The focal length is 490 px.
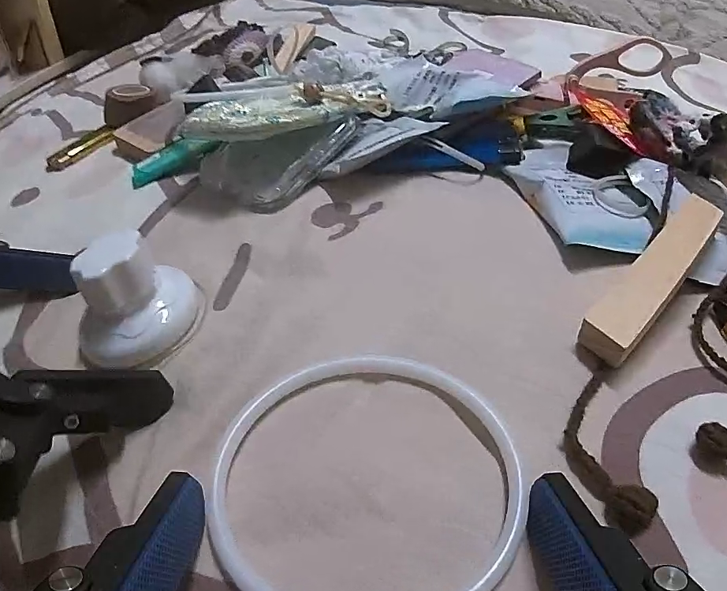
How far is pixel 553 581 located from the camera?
0.086m

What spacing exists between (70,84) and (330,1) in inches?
14.22

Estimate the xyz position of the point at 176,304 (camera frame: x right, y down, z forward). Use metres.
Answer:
(-0.065, 0.002, 0.162)

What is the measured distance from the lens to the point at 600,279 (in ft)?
0.560

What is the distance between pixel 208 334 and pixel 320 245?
60 millimetres

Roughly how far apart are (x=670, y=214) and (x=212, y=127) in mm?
213

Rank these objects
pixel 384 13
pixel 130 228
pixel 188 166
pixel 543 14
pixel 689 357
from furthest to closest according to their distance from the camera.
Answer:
pixel 543 14
pixel 384 13
pixel 188 166
pixel 130 228
pixel 689 357

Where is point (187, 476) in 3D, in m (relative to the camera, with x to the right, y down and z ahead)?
(-0.043, 0.043, 0.106)

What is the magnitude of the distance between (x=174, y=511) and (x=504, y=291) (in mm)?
129

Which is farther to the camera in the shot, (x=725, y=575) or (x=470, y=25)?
(x=470, y=25)

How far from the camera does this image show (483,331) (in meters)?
0.156

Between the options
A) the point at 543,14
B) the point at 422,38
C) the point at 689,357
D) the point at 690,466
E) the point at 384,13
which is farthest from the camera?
the point at 543,14

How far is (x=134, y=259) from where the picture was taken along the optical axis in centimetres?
14.9

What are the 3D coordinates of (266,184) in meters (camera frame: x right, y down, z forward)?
(-0.047, -0.055, 0.230)

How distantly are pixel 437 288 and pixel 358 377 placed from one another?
4.8cm

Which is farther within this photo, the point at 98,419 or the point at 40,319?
the point at 40,319

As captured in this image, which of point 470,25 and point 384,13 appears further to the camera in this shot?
point 384,13

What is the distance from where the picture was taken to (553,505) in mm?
93

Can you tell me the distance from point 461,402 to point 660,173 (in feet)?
0.542

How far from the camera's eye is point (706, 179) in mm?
205

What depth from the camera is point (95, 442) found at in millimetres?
129

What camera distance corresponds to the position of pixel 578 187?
208mm

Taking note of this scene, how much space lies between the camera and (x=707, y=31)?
0.499 metres
